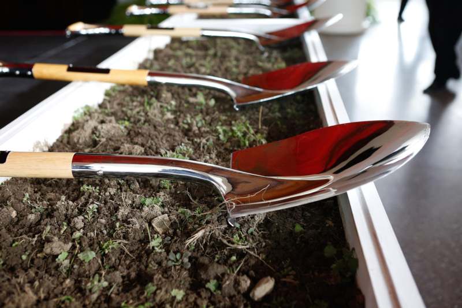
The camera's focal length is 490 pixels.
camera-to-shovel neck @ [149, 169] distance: 70.9 cm
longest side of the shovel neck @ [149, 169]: 23.1 cm
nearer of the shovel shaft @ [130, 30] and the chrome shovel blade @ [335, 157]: The chrome shovel blade
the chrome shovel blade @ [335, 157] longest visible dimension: 29.0 cm
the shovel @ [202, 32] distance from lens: 134.0 cm
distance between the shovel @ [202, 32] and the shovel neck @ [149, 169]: 72.4 cm
